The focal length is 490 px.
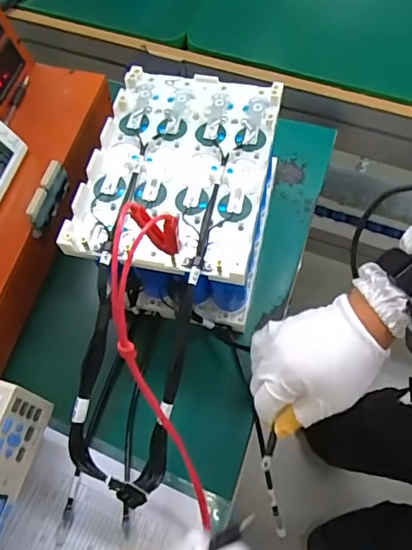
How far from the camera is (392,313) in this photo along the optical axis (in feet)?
1.243

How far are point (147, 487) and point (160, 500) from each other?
0.059 m

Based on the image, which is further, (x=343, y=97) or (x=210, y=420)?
(x=343, y=97)

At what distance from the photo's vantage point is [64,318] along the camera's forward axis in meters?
0.592

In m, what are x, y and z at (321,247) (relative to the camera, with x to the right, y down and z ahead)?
(0.250, -0.060, 1.041)

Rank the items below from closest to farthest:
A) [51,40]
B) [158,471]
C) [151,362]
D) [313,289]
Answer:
[158,471] → [151,362] → [51,40] → [313,289]

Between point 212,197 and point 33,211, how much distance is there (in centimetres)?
20.3

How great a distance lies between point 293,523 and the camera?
1235mm

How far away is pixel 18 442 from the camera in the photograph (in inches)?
17.83

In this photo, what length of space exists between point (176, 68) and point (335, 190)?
0.490 m

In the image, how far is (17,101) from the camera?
616 millimetres

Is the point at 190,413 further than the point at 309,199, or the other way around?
the point at 309,199

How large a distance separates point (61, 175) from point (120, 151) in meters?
0.111

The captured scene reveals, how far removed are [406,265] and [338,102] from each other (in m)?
0.382

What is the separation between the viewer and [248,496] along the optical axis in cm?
115.7

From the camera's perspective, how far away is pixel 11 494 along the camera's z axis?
0.458 m

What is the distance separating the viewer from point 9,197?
56.9cm

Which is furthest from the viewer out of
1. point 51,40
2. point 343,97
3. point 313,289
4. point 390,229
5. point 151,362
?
point 313,289

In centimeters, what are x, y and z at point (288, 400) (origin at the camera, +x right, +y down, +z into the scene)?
(6.6, 9.8, 39.6)

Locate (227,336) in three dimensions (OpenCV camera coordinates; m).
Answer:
(0.025, 0.069, 0.567)

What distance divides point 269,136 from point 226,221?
0.356 ft

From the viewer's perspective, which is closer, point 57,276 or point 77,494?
point 77,494

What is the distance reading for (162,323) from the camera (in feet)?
1.932
